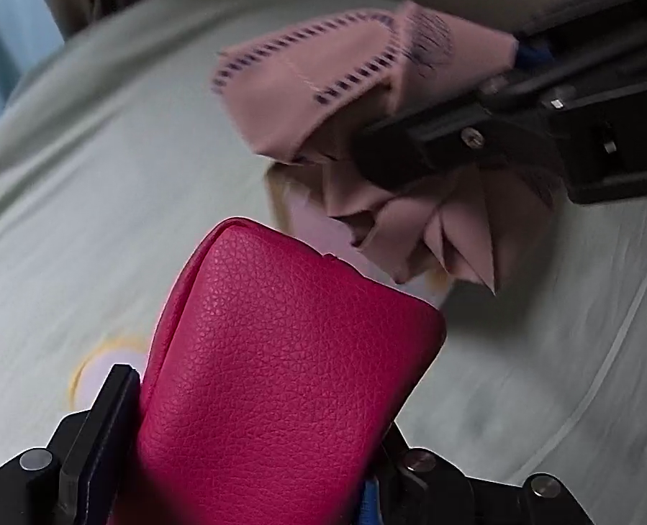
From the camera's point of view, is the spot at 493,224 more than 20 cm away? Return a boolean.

False

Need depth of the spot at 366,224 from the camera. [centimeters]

The camera is 13 cm from the spot at 366,224.

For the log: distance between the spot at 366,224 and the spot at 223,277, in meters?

~0.05 m

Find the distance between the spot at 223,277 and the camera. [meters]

Its depth is about 0.10 m.

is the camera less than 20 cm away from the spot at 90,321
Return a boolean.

False

